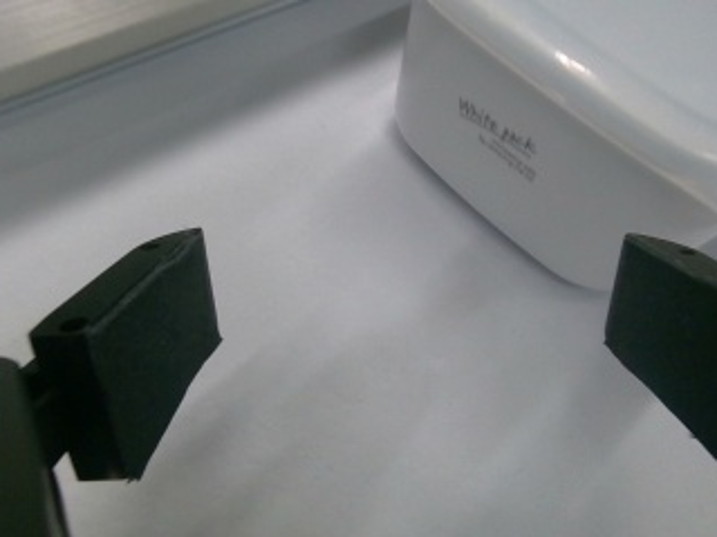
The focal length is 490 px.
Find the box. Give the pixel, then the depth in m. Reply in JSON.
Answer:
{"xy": [621, 135], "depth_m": 0.106}

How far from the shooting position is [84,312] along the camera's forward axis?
69 mm

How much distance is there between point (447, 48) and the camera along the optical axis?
13.0cm

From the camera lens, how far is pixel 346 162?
166 millimetres

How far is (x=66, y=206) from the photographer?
14.6 cm

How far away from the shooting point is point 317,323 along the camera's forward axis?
0.14 metres

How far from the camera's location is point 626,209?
116 millimetres

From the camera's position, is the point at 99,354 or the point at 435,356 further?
the point at 435,356

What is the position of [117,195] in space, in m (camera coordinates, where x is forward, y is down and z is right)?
(0.150, -0.022, -0.073)

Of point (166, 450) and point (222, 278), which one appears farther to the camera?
point (222, 278)

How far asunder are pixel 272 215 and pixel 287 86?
60 millimetres

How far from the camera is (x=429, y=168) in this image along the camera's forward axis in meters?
0.17

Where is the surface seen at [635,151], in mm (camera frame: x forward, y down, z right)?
(106, -26, 62)

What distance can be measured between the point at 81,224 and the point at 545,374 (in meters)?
0.14

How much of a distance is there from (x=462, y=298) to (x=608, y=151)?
5.6cm

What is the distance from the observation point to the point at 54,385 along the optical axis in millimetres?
66

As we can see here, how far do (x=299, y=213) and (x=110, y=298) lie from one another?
0.09 meters

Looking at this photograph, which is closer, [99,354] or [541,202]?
[99,354]
